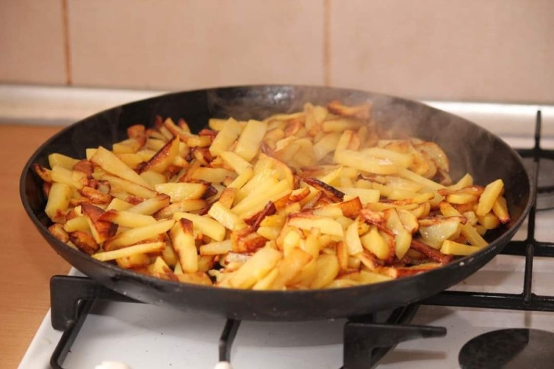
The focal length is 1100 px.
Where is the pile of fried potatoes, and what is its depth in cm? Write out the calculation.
Location: (269, 201)
Edges: (48, 198), (505, 204)
Span in the image = sqrt((505 - 48)**2 + (204 - 198)**2) = 457 px
True span ~ 25.1 cm
Distance from the camera = focal length * true span / span in the image = 1100 * 25.1 / 457 = 60.4 cm
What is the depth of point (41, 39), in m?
0.832
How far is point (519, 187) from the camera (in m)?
0.621
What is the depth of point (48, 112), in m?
0.851
